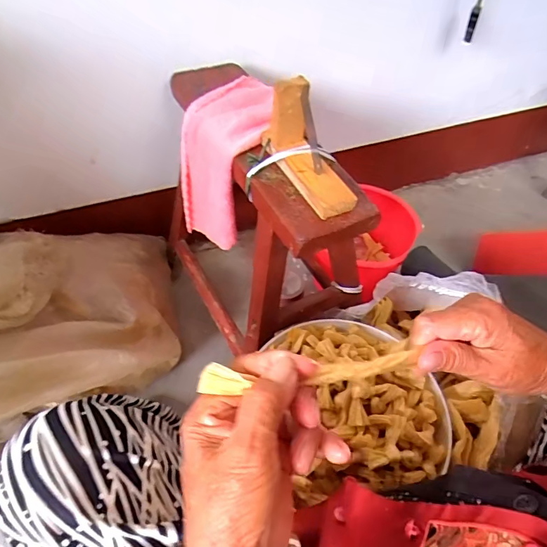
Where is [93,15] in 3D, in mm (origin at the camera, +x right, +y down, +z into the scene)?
(-274, -395, 662)

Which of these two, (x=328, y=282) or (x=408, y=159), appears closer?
(x=328, y=282)

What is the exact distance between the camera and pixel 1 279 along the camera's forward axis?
58.6 centimetres

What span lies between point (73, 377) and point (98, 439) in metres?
0.371

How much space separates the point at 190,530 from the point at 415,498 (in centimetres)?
21.5

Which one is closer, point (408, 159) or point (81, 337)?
point (81, 337)

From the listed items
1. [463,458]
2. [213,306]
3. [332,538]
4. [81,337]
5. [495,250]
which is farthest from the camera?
[495,250]

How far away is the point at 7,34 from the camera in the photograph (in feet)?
2.389

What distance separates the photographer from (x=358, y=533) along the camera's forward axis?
32.7 cm

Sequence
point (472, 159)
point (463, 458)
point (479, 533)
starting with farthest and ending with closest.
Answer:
point (472, 159)
point (463, 458)
point (479, 533)

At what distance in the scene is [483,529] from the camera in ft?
0.820

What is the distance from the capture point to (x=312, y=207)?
48.8cm

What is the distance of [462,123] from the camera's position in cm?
112.8

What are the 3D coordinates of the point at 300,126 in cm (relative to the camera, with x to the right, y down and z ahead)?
(3.3, -17.9, 51.9)

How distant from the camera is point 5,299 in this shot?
1.914 feet

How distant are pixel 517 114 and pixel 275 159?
103.8 cm

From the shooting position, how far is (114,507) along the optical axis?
0.865 ft

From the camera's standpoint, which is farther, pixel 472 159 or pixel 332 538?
pixel 472 159

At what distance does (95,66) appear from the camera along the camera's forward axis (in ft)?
2.445

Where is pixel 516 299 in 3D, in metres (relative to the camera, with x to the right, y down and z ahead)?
(0.479, 0.050, 0.823)

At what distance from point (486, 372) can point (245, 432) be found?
175 mm

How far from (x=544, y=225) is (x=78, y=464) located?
1353 millimetres

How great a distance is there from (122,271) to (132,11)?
0.411 m
